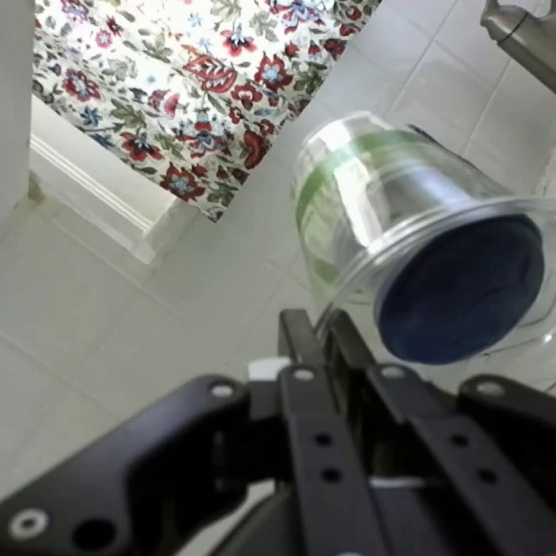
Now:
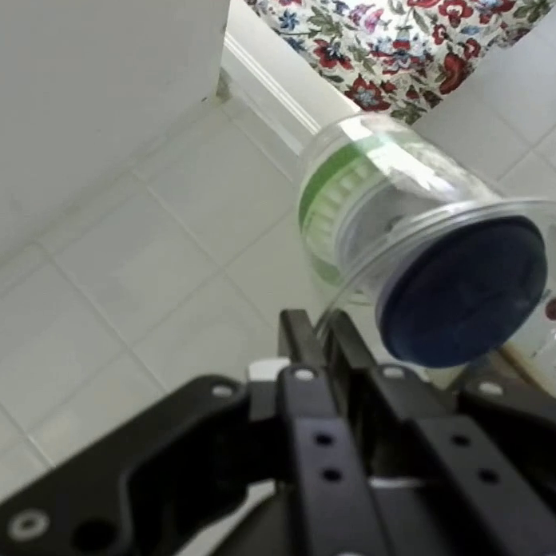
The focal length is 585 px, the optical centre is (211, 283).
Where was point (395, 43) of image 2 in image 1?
[196, 125]
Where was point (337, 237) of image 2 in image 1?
moved
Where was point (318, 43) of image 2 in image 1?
[125, 137]
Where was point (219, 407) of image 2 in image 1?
on the gripper
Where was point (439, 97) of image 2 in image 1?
[246, 173]
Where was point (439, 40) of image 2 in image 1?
[236, 119]
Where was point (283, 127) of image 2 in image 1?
[104, 222]
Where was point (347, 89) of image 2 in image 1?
[161, 180]
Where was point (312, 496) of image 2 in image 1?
on the gripper
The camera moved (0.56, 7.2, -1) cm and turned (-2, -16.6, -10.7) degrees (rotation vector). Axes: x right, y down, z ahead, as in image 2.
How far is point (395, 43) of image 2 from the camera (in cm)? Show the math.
Match in image 1: (196, 125)
Lens distortion: small
Corrected for the turn = (196, 125) rotated by (2, 16.6, 10.7) degrees = (403, 112)
Disparity in y = 112 - 43 = 69 px
Pixels from centre = 112 - 283 = -171 px
Depth = (focal length · move down - pixels from centre · move ahead) / disparity = (585 · 7.2 - (-171) · (-1)) / 69 = (4212 - 171) / 69 = 4041 / 69 = 58.6 cm
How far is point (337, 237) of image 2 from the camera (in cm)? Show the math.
Match in image 1: it moved, so can't triangulate
Depth ≈ 17.7 cm
